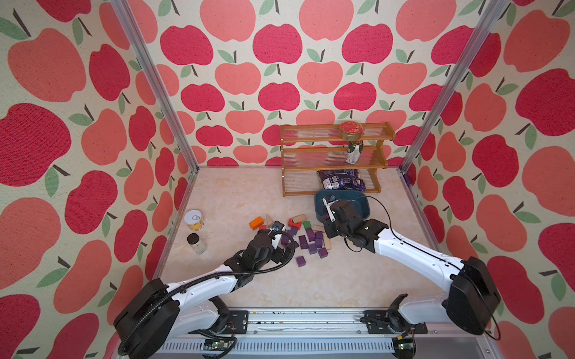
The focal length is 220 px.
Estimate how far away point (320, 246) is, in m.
0.918
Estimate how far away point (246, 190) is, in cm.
113.1
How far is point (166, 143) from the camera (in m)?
0.986
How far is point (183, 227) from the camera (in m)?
0.985
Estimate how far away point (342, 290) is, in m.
0.826
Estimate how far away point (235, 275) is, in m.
0.595
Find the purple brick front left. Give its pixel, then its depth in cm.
(301, 261), 87.1 cm
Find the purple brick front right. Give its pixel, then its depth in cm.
(323, 252), 89.2 cm
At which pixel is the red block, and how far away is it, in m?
(298, 225), 0.988 m
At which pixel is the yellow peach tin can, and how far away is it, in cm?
(193, 218), 95.9 cm
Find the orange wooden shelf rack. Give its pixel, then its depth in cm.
(307, 149), 116.8 cm
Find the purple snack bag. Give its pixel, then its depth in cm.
(343, 179), 106.6 cm
